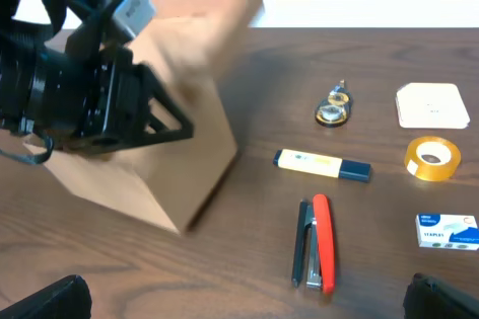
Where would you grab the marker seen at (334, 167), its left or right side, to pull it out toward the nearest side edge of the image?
Right

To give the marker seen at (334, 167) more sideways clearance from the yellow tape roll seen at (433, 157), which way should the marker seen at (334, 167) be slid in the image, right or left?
Left

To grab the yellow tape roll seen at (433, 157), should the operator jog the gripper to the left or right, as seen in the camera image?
Right

